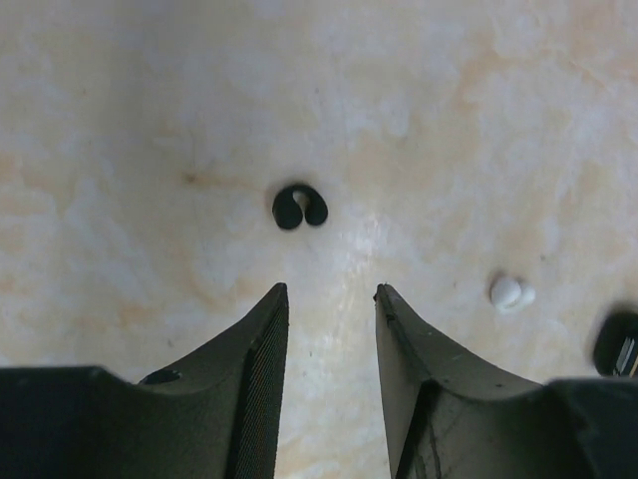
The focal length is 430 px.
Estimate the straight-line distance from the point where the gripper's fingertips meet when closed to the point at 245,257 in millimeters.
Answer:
79

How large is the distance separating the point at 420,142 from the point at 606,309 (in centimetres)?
19.2

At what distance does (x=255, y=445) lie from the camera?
0.275 feet

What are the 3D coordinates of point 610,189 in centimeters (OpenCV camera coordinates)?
(18.6, -3.2, 26.6)

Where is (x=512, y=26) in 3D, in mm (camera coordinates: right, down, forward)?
(102, -112, 221)

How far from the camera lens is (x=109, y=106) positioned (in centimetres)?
18.4

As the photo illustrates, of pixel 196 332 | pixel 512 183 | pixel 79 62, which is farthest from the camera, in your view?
pixel 512 183

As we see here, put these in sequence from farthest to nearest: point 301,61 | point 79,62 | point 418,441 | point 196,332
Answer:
point 196,332
point 301,61
point 79,62
point 418,441

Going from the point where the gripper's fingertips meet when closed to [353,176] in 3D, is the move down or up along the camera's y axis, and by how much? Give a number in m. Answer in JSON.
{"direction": "up", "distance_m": 0.052}

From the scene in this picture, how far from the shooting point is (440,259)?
246 millimetres

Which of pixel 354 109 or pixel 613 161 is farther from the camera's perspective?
pixel 613 161

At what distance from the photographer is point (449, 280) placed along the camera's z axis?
9.90 inches

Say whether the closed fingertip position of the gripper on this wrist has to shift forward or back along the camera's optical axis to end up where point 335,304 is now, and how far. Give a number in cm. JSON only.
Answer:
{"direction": "forward", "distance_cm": 8.7}

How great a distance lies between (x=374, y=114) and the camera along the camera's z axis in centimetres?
21.4

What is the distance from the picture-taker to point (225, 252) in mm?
213

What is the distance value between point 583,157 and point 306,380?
0.695 ft

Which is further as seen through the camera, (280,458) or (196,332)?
(280,458)

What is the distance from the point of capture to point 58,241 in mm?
192

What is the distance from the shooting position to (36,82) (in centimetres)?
17.5

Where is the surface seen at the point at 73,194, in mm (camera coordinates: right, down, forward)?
(-107, -20, 189)

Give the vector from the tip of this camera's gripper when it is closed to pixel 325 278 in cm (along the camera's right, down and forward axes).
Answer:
(-0.1, 0.2, 8.2)

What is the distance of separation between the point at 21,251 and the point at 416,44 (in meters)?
0.205

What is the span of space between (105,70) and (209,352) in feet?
0.480

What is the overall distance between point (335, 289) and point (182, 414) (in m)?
0.190

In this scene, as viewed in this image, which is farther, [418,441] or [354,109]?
[354,109]

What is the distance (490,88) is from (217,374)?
214 mm

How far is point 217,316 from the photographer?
22.0 cm
